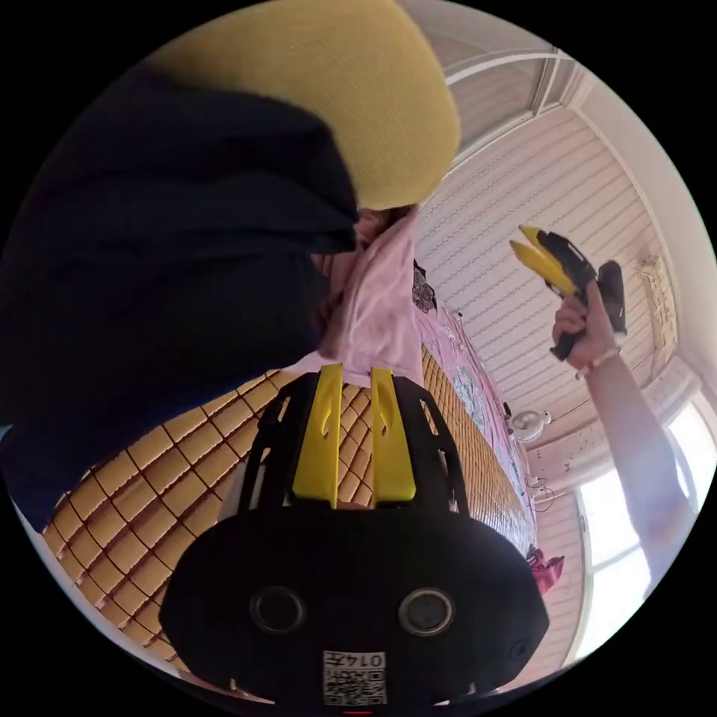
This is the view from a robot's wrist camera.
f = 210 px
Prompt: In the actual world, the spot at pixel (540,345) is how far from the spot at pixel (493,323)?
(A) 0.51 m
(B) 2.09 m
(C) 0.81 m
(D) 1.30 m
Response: (A)

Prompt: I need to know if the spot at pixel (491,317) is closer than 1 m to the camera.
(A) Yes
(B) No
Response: (B)

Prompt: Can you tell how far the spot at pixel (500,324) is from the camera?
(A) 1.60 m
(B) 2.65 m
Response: (A)

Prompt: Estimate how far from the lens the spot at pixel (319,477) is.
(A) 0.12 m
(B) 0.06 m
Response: (B)

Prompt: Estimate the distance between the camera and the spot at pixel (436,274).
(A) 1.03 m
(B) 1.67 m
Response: (B)

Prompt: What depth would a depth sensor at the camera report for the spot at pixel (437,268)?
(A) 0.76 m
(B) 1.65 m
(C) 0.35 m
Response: (B)

